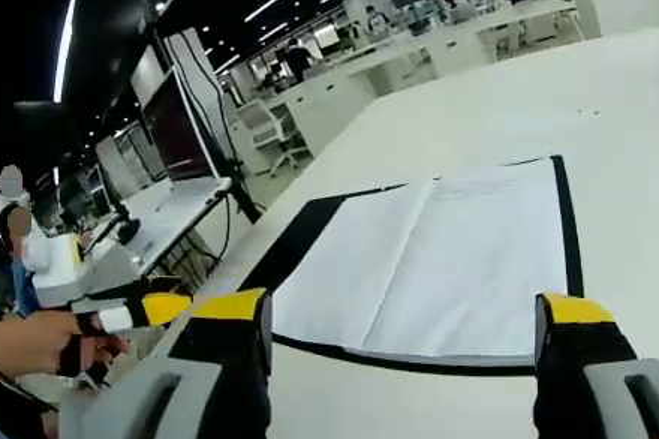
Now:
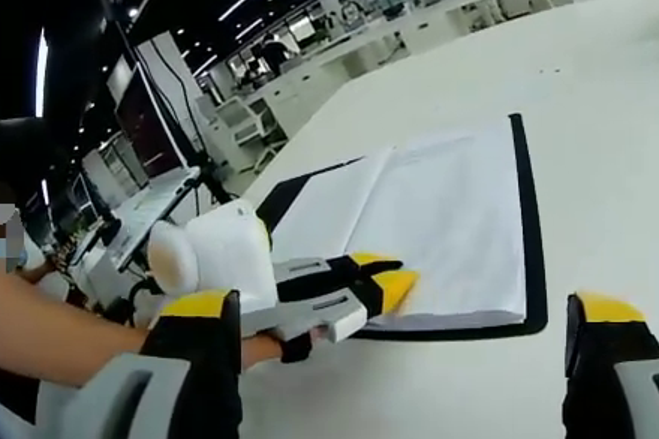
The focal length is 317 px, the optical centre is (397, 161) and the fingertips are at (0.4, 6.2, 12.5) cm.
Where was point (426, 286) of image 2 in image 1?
[474, 324]
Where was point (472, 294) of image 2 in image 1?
[522, 335]
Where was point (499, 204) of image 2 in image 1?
[544, 249]
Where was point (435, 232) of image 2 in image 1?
[482, 273]
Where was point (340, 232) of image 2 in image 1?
[385, 262]
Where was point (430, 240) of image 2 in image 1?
[477, 280]
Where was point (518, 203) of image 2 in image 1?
[562, 247]
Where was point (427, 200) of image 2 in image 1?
[473, 238]
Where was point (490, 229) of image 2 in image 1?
[537, 274]
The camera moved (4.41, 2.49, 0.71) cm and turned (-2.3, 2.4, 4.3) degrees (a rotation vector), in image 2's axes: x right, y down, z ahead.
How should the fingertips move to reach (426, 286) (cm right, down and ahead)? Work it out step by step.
In image 1: (474, 324)
Lens distortion: too large to triangulate
Estimated depth ≈ 24.1 cm
Right of the camera ≈ 2.3 cm
Down from the camera ≈ 10.1 cm
Offset = (right, down, depth) − fingertips = (2.3, 10.1, 24.1) − (0.4, 6.2, 12.5) = (1.9, 3.9, 11.6) cm
Between the fingers? no
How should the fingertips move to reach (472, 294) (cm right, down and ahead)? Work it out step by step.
In image 1: (522, 335)
Lens distortion: too large to triangulate
Estimated depth ≈ 21.4 cm
Right of the camera ≈ 5.5 cm
Down from the camera ≈ 9.8 cm
Offset = (right, down, depth) − fingertips = (5.5, 9.8, 21.4) − (0.4, 6.2, 12.5) = (5.1, 3.6, 8.9) cm
Between the fingers? no
